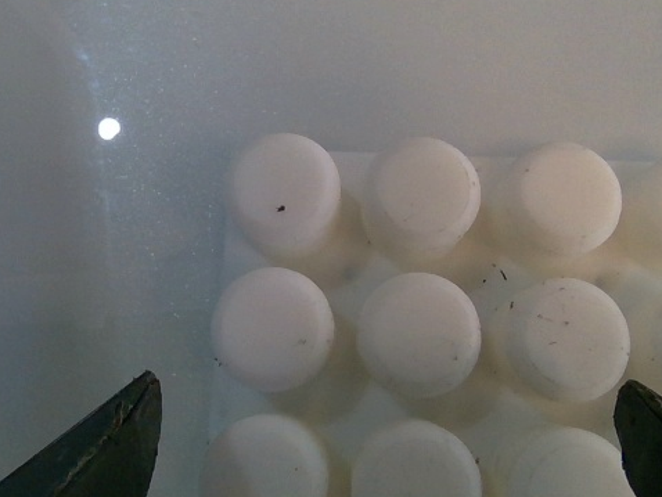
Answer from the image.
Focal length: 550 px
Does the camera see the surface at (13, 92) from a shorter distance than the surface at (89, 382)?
no
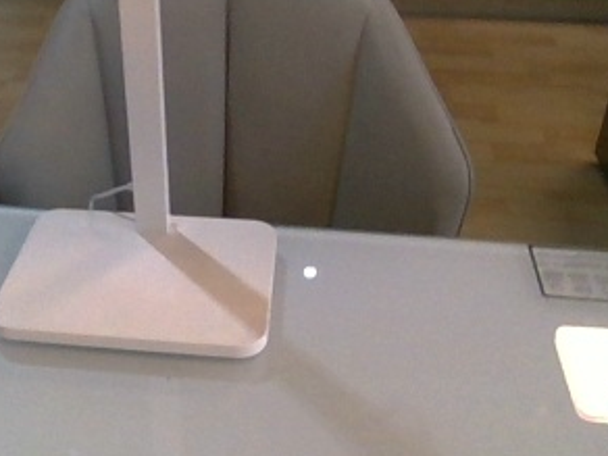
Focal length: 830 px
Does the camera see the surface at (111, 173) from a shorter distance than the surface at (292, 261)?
no
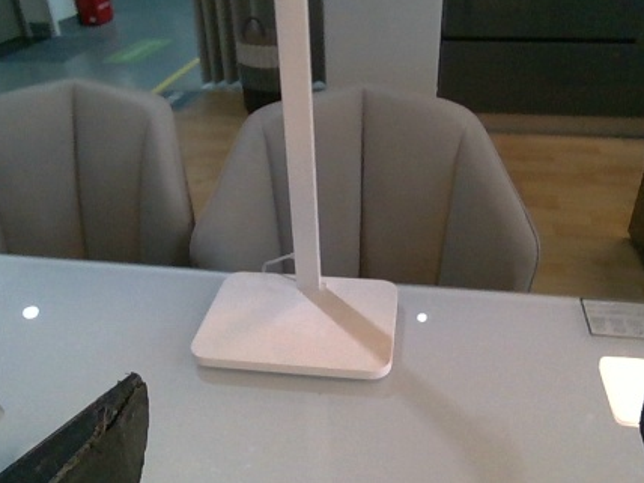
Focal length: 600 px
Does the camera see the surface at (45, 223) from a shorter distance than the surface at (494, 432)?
no
